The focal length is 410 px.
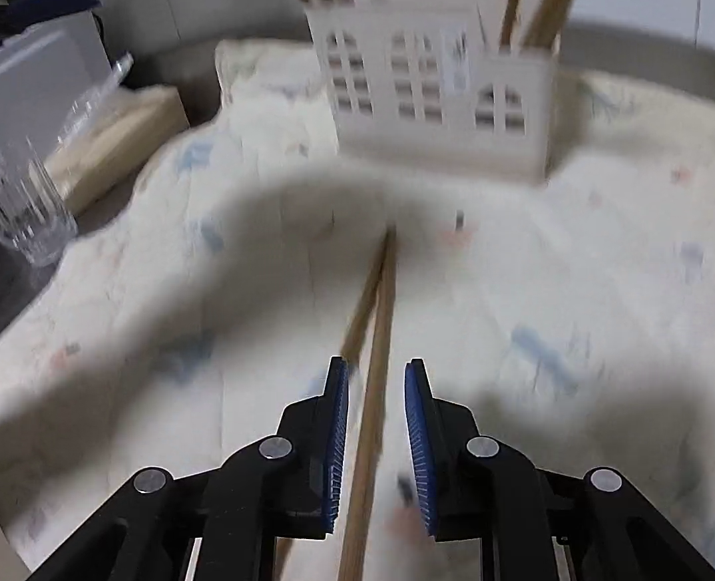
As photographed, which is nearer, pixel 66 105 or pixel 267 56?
pixel 267 56

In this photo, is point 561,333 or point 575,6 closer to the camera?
point 561,333

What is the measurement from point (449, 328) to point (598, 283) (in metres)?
0.10

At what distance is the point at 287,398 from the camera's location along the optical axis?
204 mm

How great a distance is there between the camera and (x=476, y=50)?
0.23 meters

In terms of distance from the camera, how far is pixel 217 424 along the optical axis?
0.20 meters

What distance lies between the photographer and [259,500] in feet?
0.21

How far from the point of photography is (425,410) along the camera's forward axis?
94mm

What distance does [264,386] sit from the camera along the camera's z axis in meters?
0.21

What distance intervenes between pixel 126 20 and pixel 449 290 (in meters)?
0.69

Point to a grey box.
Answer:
[25, 95]

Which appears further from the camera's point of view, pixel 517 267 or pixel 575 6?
pixel 575 6

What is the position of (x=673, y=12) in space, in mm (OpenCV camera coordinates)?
(285, -248, 220)

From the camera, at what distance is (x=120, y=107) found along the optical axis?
1.546 ft

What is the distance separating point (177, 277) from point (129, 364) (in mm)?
79

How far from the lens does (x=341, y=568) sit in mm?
138

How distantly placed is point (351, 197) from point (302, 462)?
10.21 inches

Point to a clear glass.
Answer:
[28,207]

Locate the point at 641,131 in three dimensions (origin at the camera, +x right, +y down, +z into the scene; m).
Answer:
(0.257, -0.141, 0.286)
